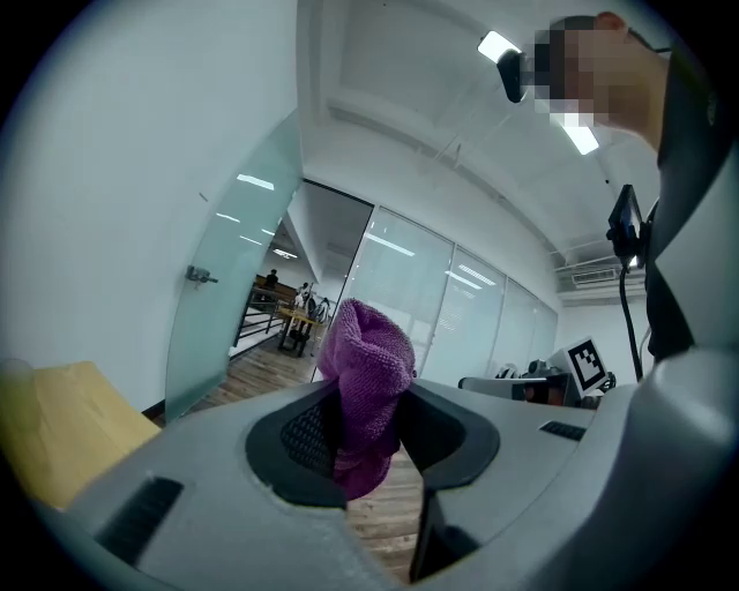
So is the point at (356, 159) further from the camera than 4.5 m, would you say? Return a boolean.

false

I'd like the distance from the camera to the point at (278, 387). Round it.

1.8 m

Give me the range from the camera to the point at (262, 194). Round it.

1.2 m

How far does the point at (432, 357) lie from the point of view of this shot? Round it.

1.9 m

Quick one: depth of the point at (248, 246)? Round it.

1.3 m

